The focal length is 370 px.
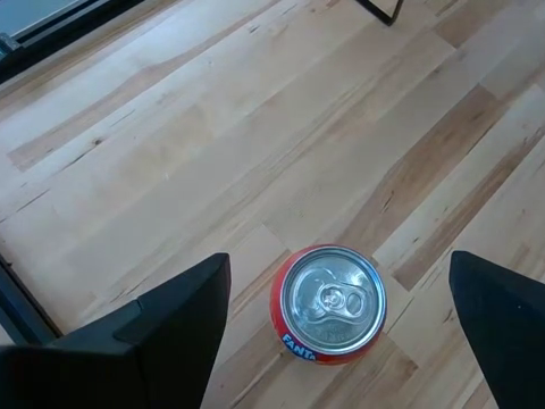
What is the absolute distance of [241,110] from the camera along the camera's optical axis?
14.38 inches

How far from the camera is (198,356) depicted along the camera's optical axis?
0.085m

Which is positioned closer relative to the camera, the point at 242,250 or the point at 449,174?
the point at 242,250

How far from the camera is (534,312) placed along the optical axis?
65mm

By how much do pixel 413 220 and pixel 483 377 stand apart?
140mm

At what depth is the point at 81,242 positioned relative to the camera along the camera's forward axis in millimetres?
321

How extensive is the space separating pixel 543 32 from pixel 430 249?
315 mm

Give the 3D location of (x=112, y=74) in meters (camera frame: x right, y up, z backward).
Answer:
(-0.156, 0.129, -0.379)

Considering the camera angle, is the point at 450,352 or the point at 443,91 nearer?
the point at 450,352

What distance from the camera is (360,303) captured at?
0.183 meters

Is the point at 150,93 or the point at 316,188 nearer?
the point at 316,188

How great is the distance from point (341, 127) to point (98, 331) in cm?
32.4

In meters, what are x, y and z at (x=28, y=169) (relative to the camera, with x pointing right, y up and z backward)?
(-0.214, 0.030, -0.345)

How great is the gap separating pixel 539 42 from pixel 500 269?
0.453 m

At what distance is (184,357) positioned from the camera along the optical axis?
78 mm

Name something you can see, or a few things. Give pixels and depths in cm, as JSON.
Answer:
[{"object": "Fanta can", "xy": [328, 302], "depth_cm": 18.4}]

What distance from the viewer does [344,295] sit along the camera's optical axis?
7.27 inches

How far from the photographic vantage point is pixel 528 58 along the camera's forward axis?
1.279 ft
